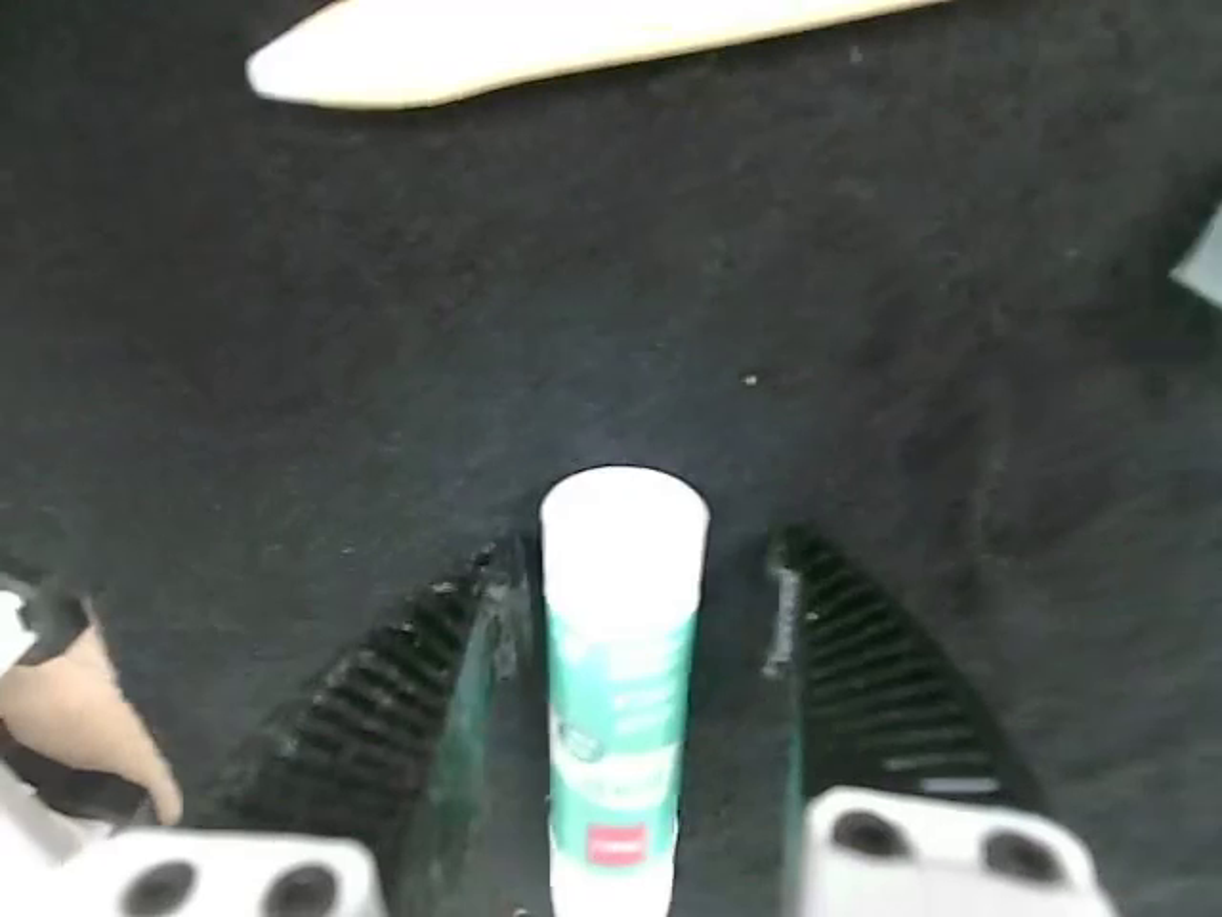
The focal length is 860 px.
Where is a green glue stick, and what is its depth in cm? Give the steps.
Pixel: (638, 564)
Opposite edges: (550, 691), (686, 691)
Span in pixels = 686 − 550 = 136 px
Real span ≈ 1.9 cm
Distance from the camera = focal length × real span / span in pixels = 860 × 1.9 / 136 = 12.0 cm
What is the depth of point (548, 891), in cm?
16.0
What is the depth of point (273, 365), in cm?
11.4
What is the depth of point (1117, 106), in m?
0.092
